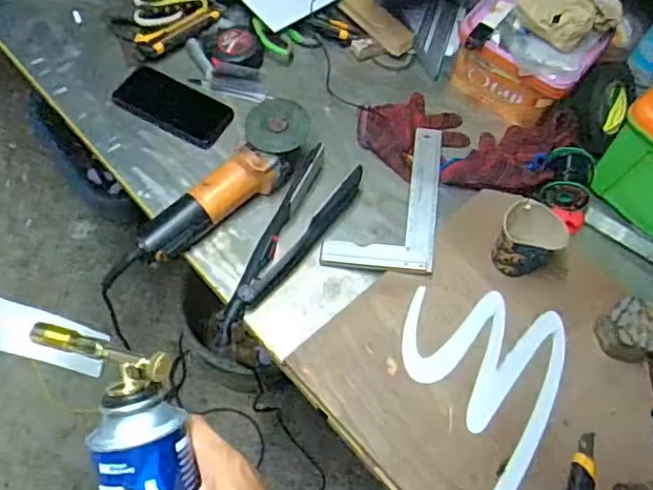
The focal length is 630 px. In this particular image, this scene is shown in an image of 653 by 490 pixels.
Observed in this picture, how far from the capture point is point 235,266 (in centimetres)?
84.1

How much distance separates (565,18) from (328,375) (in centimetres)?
58.1

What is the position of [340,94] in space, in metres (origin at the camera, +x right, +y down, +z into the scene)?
(0.023, -0.238, 0.990)

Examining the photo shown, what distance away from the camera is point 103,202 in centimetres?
159.8

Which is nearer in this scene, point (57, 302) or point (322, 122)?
point (322, 122)

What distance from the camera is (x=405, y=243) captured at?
0.843 m

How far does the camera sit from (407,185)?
0.901m

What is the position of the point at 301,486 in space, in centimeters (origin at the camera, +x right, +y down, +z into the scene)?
(-5.4, 53.4, 140.6)

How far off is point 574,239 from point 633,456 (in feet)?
0.972

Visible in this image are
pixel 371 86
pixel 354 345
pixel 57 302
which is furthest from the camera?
pixel 57 302

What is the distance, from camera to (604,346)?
30.86 inches

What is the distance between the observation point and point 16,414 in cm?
144.4

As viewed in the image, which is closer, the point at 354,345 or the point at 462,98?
the point at 354,345

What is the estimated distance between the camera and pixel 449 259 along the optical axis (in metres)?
0.840

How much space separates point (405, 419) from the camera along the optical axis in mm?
748

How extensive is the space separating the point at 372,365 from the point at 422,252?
0.543 feet

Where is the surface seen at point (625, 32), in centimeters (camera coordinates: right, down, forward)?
(50.6, -36.1, 104.9)

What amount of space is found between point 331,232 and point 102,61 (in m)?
0.445

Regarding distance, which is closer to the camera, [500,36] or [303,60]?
[500,36]

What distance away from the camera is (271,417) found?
145.2 centimetres

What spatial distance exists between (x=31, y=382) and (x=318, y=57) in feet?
3.287

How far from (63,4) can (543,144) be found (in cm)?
78.1

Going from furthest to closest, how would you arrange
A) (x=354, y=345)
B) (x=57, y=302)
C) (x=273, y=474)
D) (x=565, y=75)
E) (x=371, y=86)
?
(x=57, y=302)
(x=273, y=474)
(x=371, y=86)
(x=565, y=75)
(x=354, y=345)
